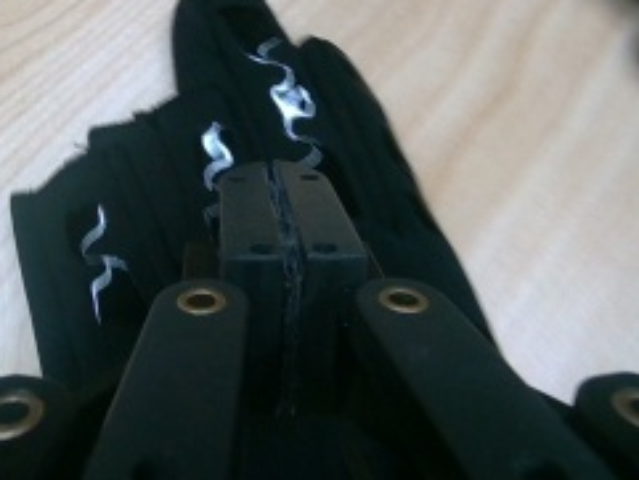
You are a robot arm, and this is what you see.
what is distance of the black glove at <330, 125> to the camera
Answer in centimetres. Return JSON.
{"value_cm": 14.5}

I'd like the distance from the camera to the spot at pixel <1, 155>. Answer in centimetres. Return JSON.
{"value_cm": 14.4}

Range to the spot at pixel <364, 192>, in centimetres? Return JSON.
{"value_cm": 13.7}

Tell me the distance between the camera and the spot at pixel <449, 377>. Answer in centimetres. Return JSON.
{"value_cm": 6.5}

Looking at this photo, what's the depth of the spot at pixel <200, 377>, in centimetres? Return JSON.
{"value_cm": 6.2}

